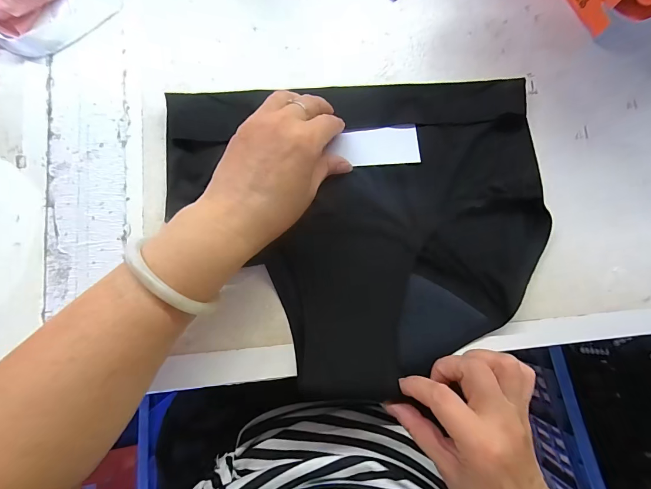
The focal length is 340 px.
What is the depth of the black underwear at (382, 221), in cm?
30.2
